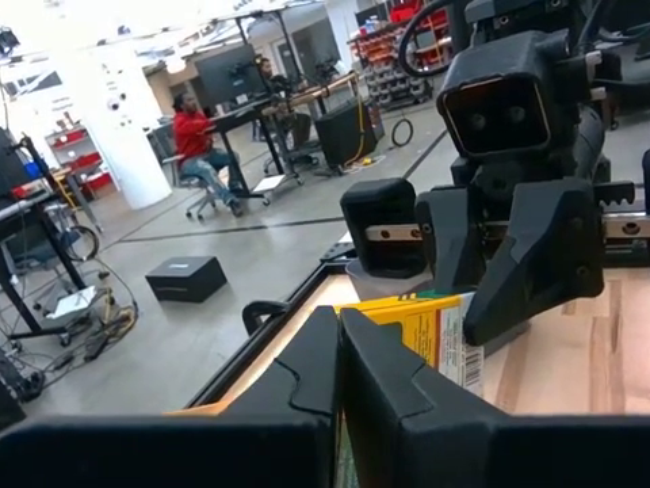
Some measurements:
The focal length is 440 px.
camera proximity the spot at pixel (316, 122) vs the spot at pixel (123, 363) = spot at pixel (123, 363)
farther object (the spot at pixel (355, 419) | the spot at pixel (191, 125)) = spot at pixel (191, 125)
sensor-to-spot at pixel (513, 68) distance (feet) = 0.7
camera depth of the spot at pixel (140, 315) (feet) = 9.8
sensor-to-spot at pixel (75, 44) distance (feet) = 15.9
